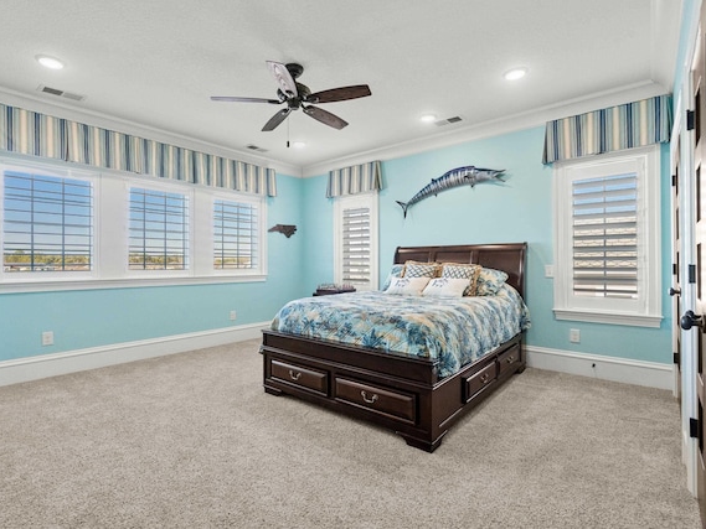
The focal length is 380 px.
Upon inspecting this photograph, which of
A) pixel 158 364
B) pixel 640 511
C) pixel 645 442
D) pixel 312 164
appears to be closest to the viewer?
pixel 640 511

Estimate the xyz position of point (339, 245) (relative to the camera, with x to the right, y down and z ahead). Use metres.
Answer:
(-0.22, -0.29, 5.91)

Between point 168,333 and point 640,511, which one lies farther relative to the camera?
point 168,333

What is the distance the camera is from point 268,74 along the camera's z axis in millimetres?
3252

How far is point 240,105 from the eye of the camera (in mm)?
3852

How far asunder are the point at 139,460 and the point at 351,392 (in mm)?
1352

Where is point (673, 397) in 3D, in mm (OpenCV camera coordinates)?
(2627, 1092, 3223)

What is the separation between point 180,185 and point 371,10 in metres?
3.39

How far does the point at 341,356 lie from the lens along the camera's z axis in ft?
9.15

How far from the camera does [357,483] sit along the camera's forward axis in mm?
1968

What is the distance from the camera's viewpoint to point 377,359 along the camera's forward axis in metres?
2.59

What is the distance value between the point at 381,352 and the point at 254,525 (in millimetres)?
1238

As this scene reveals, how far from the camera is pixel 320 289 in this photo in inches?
214

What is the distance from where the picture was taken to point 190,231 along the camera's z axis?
494 cm

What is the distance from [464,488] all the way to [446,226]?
3.33 m

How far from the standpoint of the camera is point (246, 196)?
18.4 ft

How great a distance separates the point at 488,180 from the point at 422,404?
3.00 m

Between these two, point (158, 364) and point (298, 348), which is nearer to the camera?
point (298, 348)

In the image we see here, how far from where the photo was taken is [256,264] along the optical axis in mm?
5749

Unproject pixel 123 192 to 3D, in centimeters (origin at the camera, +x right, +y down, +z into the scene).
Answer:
(-263, -82, 430)

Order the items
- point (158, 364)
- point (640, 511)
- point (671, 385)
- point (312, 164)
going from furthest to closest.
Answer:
point (312, 164) > point (158, 364) > point (671, 385) > point (640, 511)

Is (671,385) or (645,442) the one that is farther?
(671,385)

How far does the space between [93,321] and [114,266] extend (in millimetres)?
624
